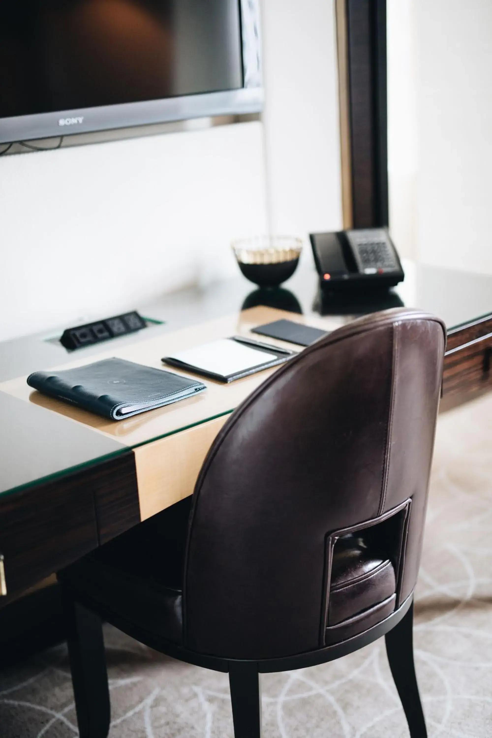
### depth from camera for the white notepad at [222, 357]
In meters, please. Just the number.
2.20

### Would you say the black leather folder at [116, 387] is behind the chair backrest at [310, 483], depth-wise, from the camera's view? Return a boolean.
true

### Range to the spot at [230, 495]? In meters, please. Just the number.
1.77

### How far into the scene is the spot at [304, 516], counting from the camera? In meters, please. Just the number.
1.78

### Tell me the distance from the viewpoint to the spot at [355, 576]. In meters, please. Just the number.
1.92

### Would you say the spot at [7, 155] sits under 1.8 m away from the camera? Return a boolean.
false

